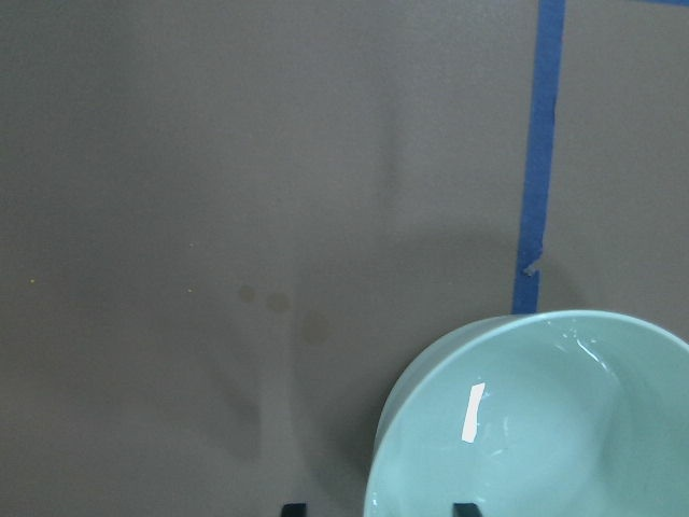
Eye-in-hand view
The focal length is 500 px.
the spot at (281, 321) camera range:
177 millimetres
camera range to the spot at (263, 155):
171 millimetres
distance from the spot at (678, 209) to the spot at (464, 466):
125 millimetres
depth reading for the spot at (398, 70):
172 millimetres
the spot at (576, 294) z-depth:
186 millimetres
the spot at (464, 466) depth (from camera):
184 millimetres
